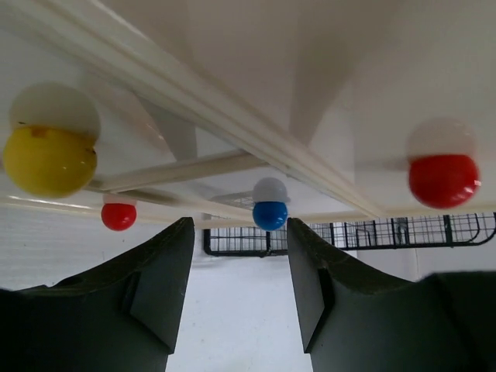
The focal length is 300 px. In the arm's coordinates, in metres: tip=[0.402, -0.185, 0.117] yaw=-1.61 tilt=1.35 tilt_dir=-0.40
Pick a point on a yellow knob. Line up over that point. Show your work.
Yellow knob: at (49, 159)
Spot straight below the gripper: (102, 237)
Error right in the picture ≈ -0.093 m
Error up in the picture ≈ 0.001 m
Picture right, in the arm's axes = (cos(yaw), sin(yaw)) = (cos(-1.61), sin(-1.61)) = (-0.039, -0.999)
Picture up, in the arm's axes = (-sin(yaw), cos(yaw)) = (0.999, -0.039)
Move = error right * picture right + error up * picture up = -0.093 * (-0.039, -0.999) + 0.001 * (0.999, -0.039) = (0.005, 0.093) m
Goal = tip + move = (0.402, -0.185) + (0.005, 0.093) = (0.407, -0.092) m
Length of the move = sqrt(0.005^2 + 0.093^2) = 0.093 m
Already lined up (within 0.02 m)? 0.093 >= 0.02, so no
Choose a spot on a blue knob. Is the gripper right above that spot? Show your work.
Blue knob: at (270, 214)
Spot straight below the gripper: (102, 237)
Error right in the picture ≈ 0.015 m
Error up in the picture ≈ 0.006 m
Picture right, in the arm's axes = (cos(yaw), sin(yaw)) = (cos(-1.61), sin(-1.61)) = (-0.039, -0.999)
Picture up, in the arm's axes = (-sin(yaw), cos(yaw)) = (0.999, -0.039)
Move = error right * picture right + error up * picture up = 0.015 * (-0.039, -0.999) + 0.006 * (0.999, -0.039) = (0.005, -0.015) m
Goal = tip + move = (0.402, -0.185) + (0.005, -0.015) = (0.407, -0.200) m
Length of the move = sqrt(0.005^2 + (-0.015)^2) = 0.016 m
Lined up (within 0.02 m)? 0.016 < 0.02, so yes
